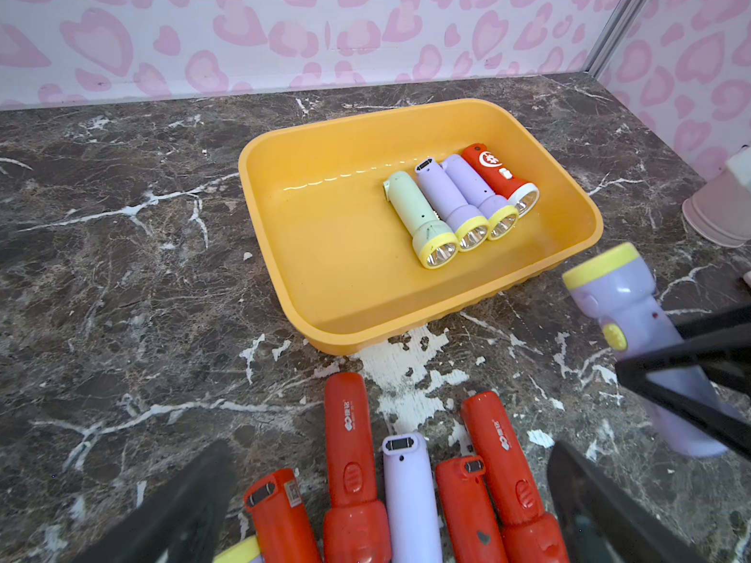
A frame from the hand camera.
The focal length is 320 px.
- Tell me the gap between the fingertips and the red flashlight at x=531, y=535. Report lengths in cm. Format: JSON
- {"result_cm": 20.3}
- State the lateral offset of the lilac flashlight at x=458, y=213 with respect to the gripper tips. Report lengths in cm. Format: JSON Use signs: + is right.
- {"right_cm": 7.8}
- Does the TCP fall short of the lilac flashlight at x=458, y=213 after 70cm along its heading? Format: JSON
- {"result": false}
